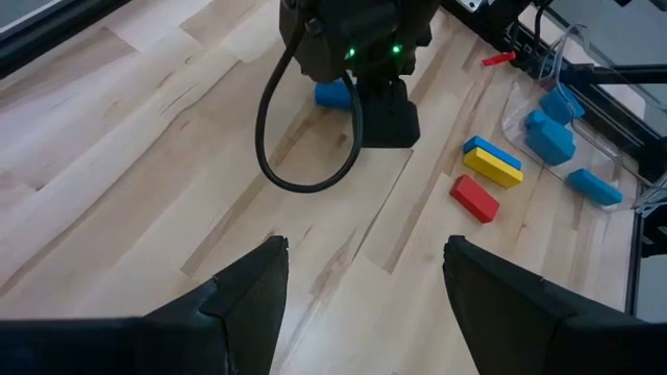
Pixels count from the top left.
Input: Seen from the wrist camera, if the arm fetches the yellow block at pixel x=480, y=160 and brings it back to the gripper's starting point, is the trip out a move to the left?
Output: no
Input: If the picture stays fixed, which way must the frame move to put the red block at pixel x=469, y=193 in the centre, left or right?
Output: right
